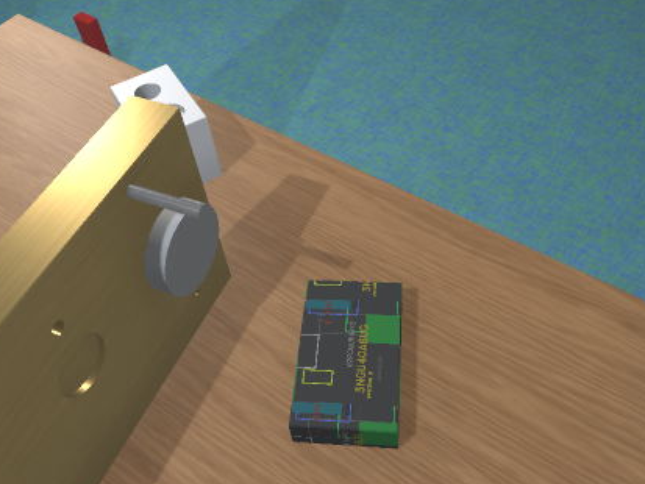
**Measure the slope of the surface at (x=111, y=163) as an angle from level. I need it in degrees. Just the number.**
0

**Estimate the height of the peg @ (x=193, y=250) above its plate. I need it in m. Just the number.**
0.012

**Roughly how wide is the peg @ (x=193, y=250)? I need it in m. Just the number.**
0.050

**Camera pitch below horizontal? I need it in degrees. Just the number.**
51

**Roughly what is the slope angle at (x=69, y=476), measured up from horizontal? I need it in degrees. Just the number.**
90

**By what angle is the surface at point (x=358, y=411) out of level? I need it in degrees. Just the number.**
0

